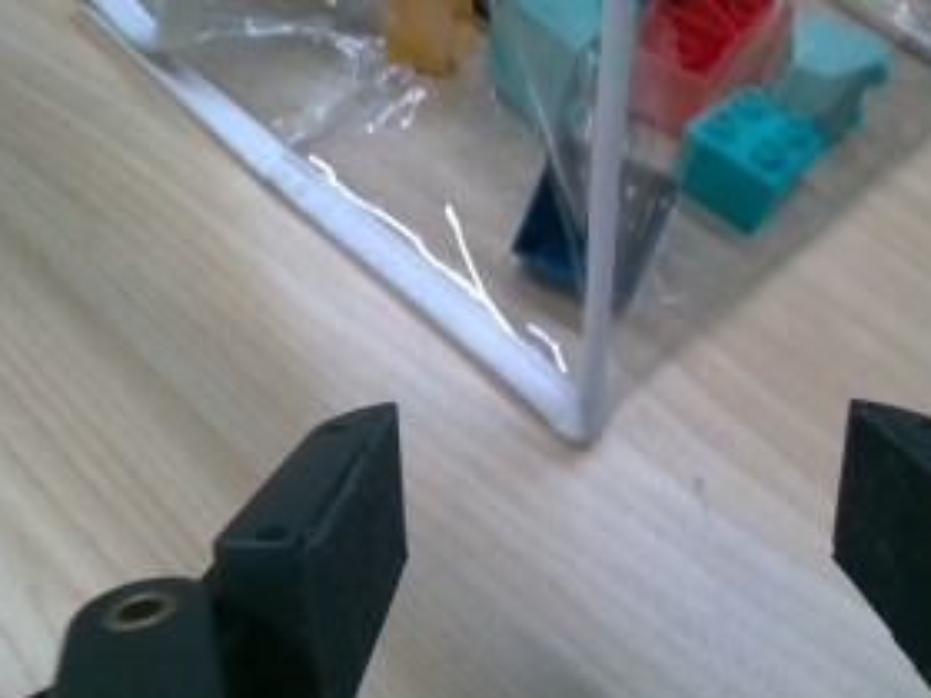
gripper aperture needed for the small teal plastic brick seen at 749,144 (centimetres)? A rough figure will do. ~3 centimetres
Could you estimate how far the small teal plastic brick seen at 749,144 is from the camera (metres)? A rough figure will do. ~0.20 metres
